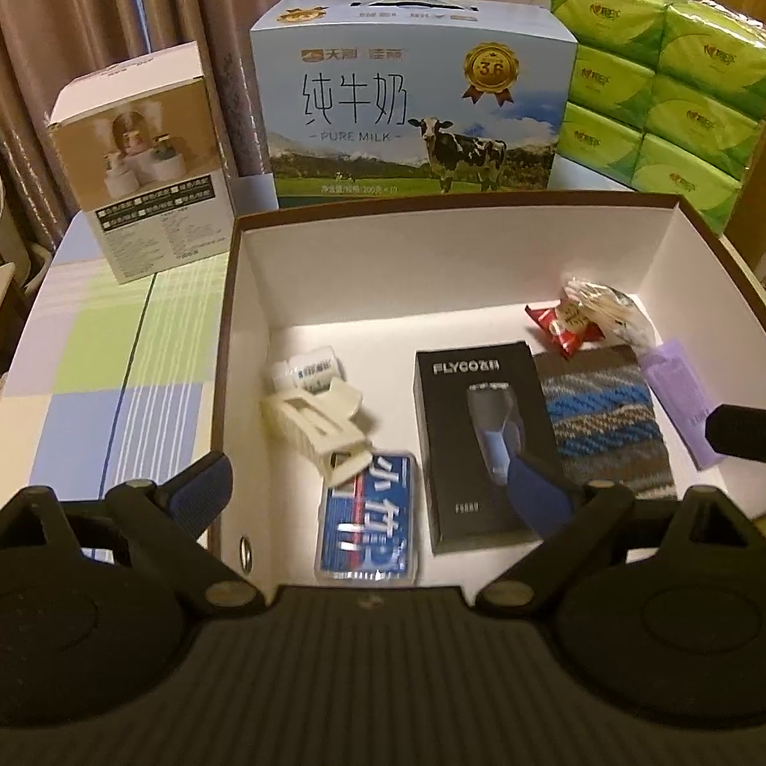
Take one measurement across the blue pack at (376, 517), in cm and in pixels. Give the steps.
Real size ≈ 5.2 cm
Edges: (322, 517), (413, 517)
Size in the image = 413 - 322 = 91 px
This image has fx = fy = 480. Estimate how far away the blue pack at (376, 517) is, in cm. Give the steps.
Distance = focal length · real size / size in the image = 480 · 5.2 / 91 = 27.4 cm
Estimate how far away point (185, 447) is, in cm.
31.9
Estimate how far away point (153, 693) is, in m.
0.039
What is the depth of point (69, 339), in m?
0.381
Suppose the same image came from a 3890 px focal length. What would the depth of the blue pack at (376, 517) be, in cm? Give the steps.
Distance = focal length · real size / size in the image = 3890 · 5.2 / 91 = 222.3 cm
